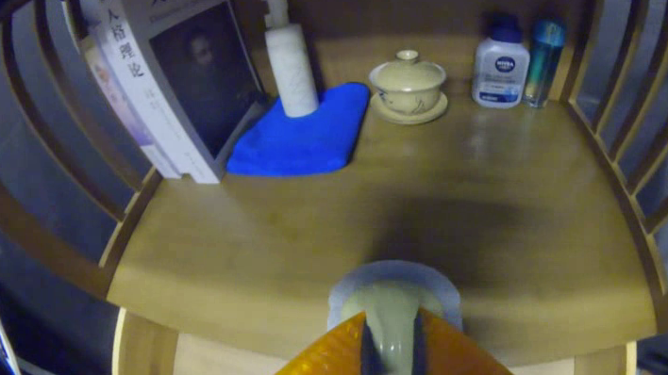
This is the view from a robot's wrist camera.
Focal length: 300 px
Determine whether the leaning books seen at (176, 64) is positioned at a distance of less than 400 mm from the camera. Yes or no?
yes
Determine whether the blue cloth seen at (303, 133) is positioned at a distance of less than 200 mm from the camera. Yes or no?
no
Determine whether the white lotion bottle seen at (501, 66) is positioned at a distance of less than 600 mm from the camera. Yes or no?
yes
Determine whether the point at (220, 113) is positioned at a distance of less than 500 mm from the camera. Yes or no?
yes
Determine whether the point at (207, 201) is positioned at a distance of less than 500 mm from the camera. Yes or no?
yes
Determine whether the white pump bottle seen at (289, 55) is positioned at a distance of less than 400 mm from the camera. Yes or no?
yes
